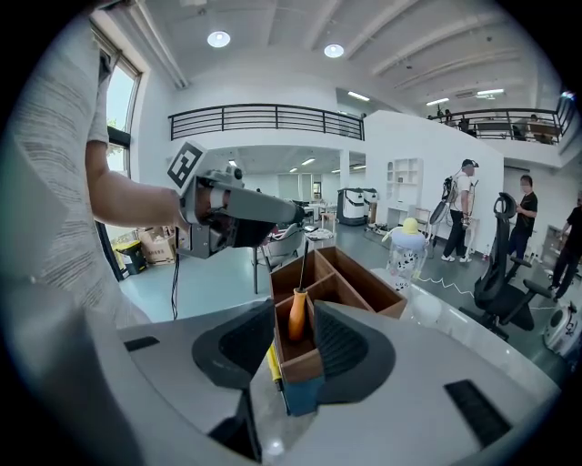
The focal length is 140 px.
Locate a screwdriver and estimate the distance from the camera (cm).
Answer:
(297, 313), 18.9 cm
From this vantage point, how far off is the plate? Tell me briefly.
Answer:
There isn't a plate in this view.
